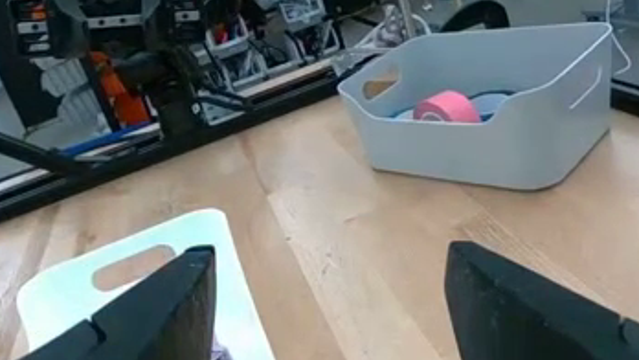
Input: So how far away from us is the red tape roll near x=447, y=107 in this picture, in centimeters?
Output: 46.9 centimeters
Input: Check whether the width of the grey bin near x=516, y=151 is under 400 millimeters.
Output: yes
